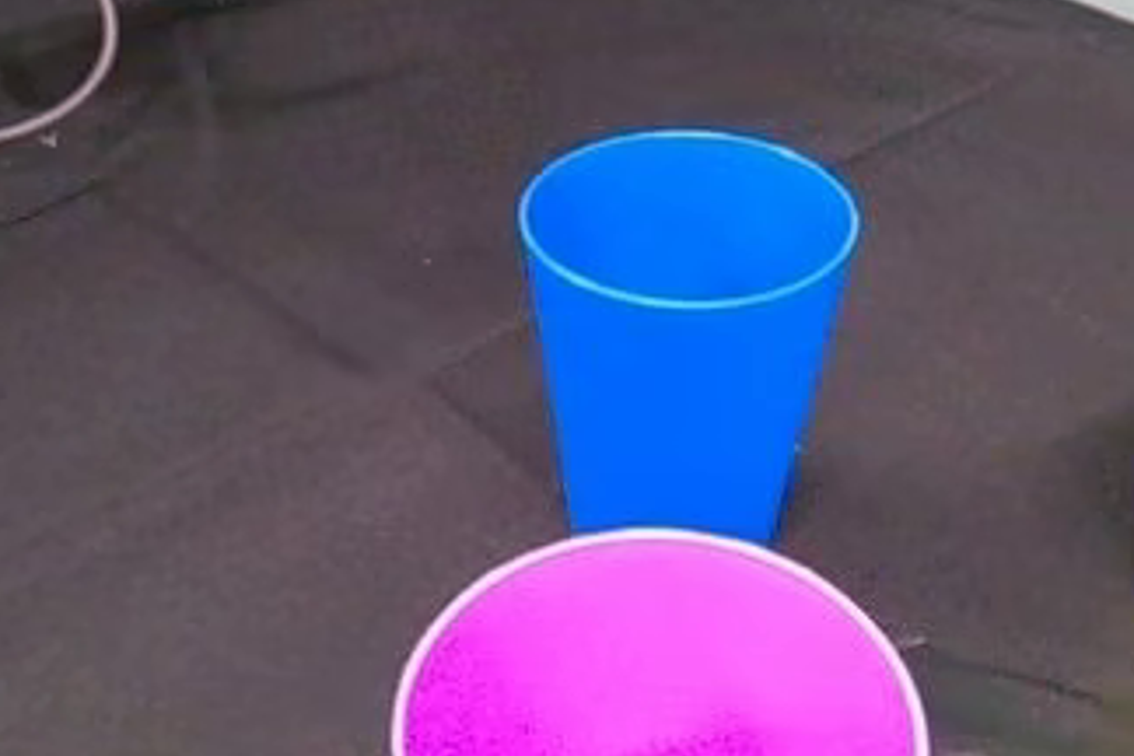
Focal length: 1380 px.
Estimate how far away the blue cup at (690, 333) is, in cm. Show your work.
Actual size ≈ 5.5 cm
Edges: (533, 323), (830, 342)
Size in the image = √((830 - 533)² + (342 - 323)²) = 298 px
Depth = focal length × actual size / size in the image = 1380 × 5.5 / 298 = 25.5 cm
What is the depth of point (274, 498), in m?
0.319
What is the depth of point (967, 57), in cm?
50.1
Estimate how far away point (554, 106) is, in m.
0.475
